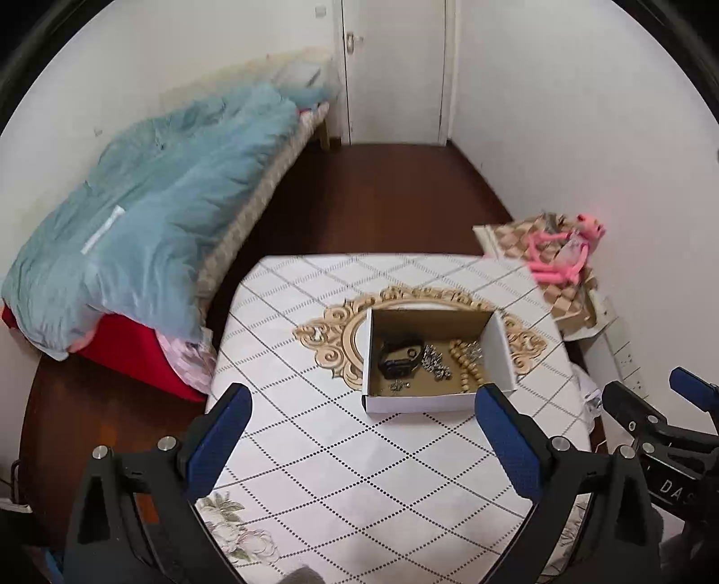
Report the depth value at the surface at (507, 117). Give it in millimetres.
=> 1068
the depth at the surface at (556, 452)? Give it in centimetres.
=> 6.0
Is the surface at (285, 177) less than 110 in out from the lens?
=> Yes.
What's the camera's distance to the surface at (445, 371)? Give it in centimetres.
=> 36.6
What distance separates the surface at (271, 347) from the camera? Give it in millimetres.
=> 407
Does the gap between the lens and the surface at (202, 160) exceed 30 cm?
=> Yes.
